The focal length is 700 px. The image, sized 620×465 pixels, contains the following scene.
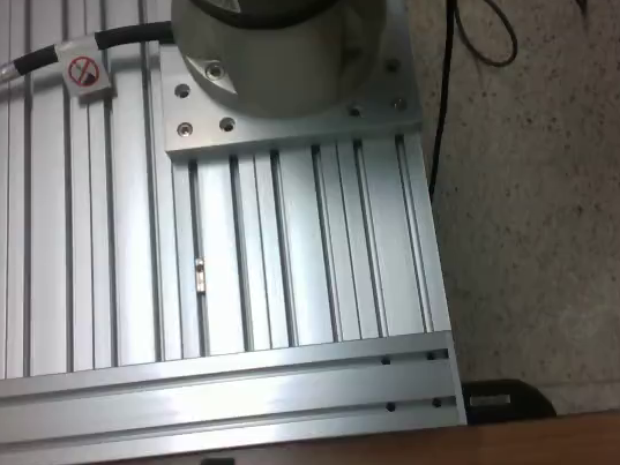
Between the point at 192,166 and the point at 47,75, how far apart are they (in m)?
0.14

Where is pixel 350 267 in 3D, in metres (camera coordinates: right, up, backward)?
(0.028, -0.024, -0.485)

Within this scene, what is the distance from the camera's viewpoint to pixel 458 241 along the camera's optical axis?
1275mm

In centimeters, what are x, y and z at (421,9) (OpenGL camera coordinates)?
(22.1, 44.0, -140.7)

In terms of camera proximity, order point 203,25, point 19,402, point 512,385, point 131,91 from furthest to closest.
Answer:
point 512,385
point 131,91
point 19,402
point 203,25

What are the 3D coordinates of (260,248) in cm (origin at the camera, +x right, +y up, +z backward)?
(-3.5, -1.1, -49.1)

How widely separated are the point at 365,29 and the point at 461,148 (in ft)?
2.92

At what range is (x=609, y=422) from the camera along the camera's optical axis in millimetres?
500

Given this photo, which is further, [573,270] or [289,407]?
[573,270]

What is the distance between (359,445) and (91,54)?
1.116 feet

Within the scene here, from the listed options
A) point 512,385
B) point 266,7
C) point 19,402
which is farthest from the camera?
point 512,385

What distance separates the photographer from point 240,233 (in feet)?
1.64

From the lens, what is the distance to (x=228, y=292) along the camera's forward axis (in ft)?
1.58

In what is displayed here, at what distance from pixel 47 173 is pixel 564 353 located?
38.19 inches

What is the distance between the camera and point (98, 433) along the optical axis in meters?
0.46

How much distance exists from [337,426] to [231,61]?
0.802 ft

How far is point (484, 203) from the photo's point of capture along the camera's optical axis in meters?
1.29

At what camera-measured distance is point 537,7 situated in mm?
1386

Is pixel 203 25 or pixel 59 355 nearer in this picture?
pixel 203 25

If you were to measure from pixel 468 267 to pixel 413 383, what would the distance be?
829 millimetres

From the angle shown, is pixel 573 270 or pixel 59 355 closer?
pixel 59 355

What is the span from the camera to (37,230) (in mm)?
505

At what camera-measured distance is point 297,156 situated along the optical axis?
50.7 cm
